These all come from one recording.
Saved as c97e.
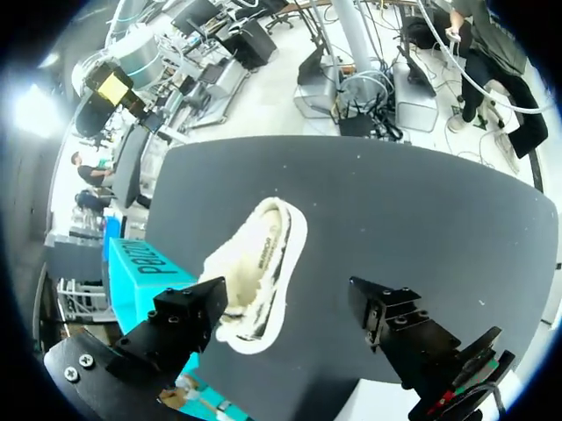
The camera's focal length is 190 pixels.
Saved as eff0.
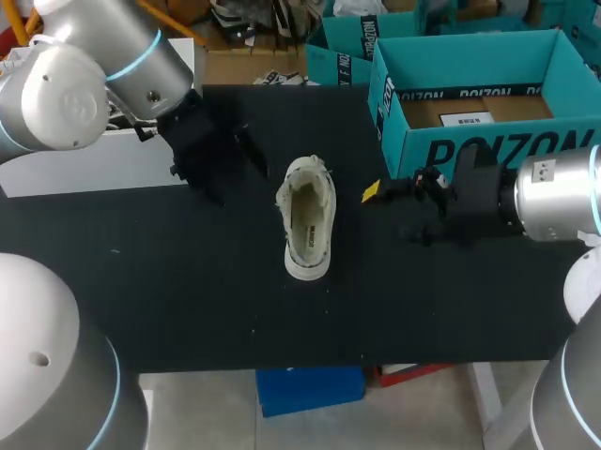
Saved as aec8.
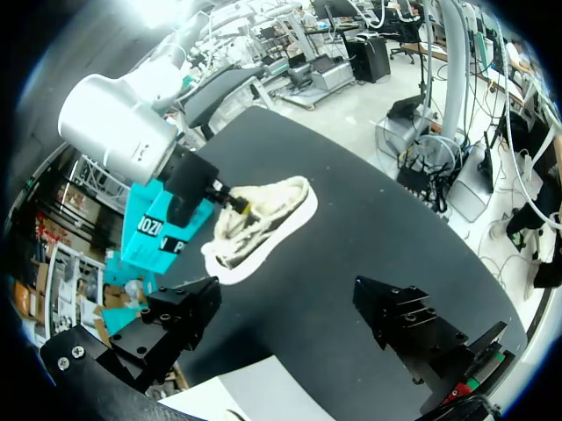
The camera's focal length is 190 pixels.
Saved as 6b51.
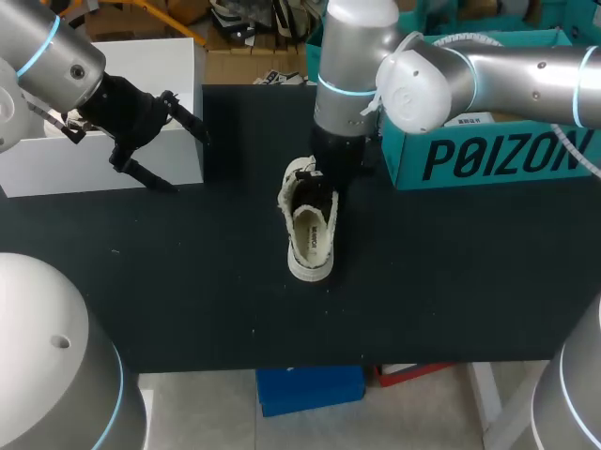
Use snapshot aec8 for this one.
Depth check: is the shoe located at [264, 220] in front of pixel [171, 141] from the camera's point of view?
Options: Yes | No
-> No
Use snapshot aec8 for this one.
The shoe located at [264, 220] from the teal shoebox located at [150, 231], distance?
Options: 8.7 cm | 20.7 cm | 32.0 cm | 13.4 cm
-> 32.0 cm
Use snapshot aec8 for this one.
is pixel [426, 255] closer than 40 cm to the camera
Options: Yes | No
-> Yes
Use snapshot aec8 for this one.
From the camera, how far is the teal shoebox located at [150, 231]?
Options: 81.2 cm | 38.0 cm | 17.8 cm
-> 38.0 cm
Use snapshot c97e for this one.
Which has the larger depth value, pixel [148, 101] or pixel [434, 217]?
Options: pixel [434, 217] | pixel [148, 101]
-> pixel [148, 101]
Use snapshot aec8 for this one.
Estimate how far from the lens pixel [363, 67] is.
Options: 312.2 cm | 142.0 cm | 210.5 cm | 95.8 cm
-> 142.0 cm
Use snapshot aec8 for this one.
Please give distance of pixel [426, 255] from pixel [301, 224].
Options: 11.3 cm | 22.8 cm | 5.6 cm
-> 22.8 cm
